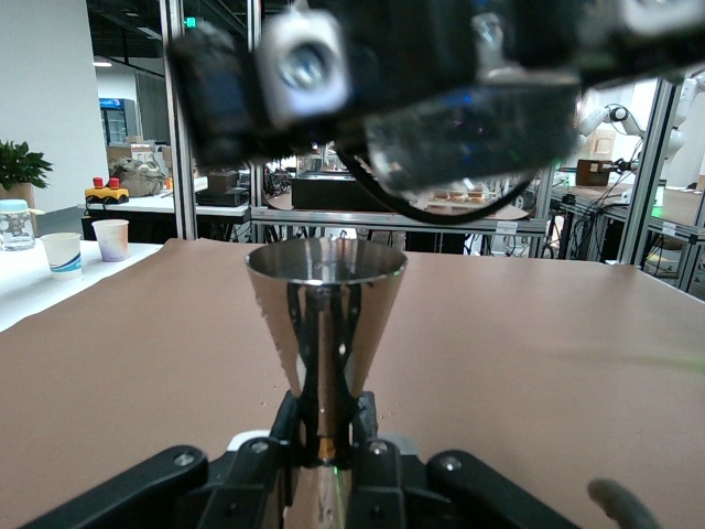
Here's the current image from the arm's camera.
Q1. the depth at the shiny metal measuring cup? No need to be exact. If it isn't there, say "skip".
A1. Roughly 11 centimetres

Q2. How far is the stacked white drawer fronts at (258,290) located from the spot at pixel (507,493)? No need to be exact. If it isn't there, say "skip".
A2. skip

